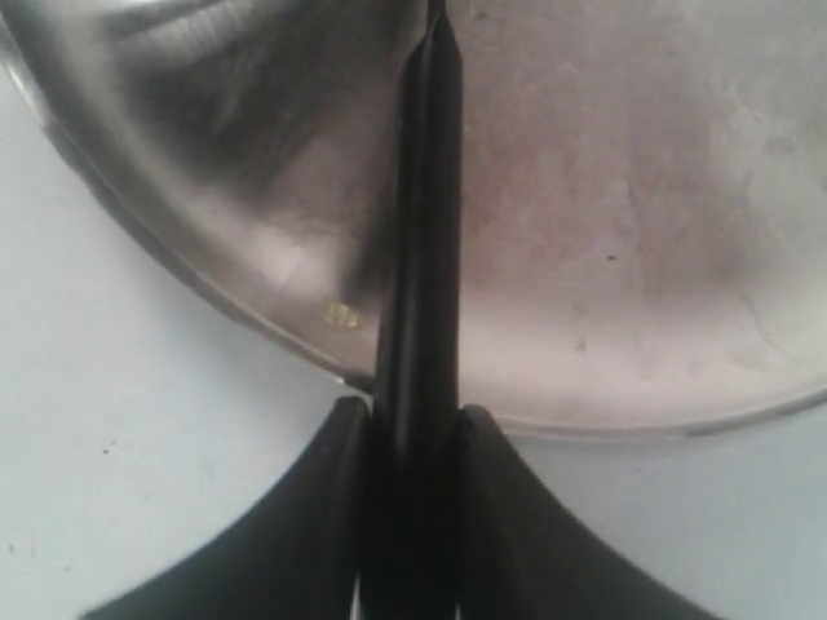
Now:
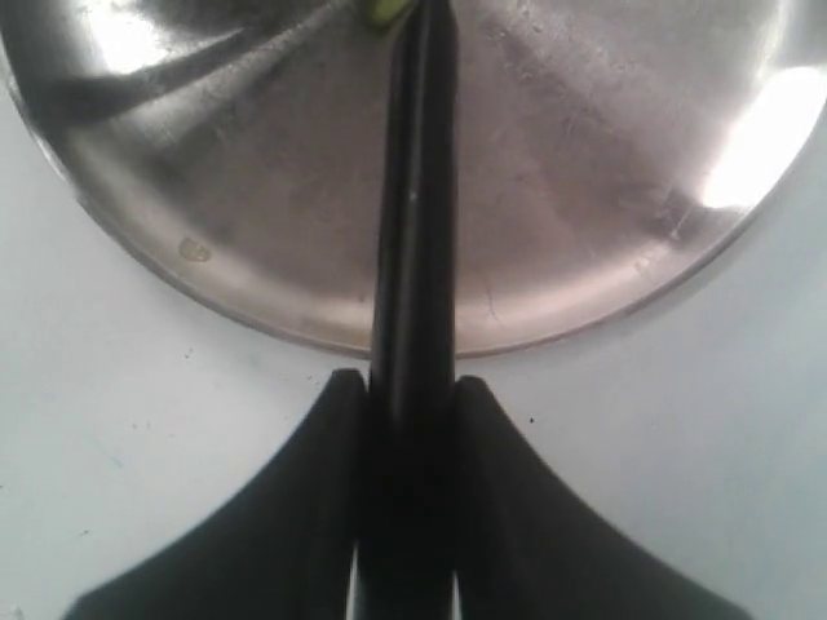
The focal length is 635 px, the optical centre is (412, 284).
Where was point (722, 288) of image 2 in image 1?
out of view
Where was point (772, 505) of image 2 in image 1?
out of view
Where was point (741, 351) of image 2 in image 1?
out of view
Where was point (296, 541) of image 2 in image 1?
on the gripper
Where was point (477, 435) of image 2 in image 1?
on the gripper
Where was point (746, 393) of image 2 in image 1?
out of view
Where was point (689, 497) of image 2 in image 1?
out of view
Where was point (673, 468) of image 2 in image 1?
out of view
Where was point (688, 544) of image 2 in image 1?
out of view
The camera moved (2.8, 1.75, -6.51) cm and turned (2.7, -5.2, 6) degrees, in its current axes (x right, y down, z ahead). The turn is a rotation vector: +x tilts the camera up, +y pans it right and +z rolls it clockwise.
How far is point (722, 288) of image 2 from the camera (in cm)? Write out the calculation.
Same point in image 1: out of view, so can't triangulate
Depth ≈ 19.8 cm
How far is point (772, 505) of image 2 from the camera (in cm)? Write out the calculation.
Same point in image 1: out of view, so can't triangulate
Depth ≈ 19.6 cm
